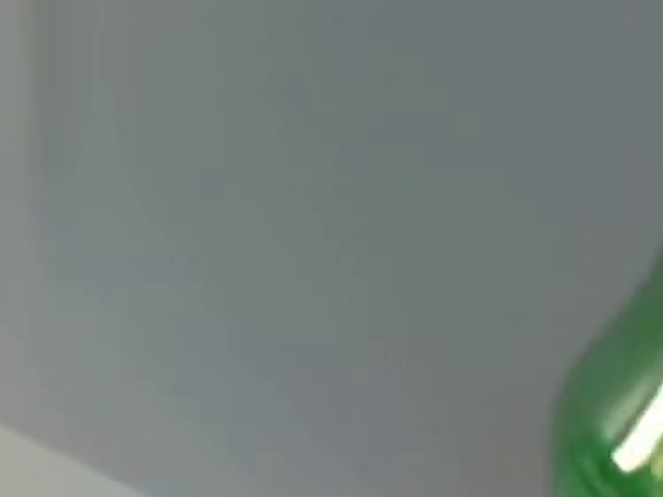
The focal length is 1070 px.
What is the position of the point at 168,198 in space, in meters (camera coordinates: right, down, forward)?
(-0.052, -0.016, 0.343)

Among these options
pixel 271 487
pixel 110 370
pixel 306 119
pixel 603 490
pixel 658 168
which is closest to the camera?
pixel 658 168

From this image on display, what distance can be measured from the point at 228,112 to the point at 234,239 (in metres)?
0.039

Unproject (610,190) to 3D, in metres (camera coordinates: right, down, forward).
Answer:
(0.065, -0.013, 0.254)

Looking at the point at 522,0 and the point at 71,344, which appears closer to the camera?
the point at 522,0

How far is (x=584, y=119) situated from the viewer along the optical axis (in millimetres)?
254

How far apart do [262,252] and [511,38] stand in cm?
10.3

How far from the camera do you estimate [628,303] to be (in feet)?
0.850

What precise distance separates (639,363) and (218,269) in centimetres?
13.4

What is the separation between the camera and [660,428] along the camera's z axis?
0.863 feet

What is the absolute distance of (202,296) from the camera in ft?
1.128

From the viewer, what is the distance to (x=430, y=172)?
0.282 metres

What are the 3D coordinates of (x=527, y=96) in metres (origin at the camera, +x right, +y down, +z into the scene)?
(0.047, -0.036, 0.261)

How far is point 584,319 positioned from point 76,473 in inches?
8.56

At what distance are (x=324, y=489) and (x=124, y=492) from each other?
0.093 metres

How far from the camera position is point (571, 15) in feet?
0.822

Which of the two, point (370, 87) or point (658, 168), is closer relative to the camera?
point (658, 168)

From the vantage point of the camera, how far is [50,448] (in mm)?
414

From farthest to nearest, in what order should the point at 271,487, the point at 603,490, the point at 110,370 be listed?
the point at 110,370 → the point at 271,487 → the point at 603,490

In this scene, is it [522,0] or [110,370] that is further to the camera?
[110,370]

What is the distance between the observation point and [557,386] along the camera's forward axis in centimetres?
27.4

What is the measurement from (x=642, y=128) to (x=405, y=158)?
0.210ft

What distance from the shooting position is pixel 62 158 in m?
0.369
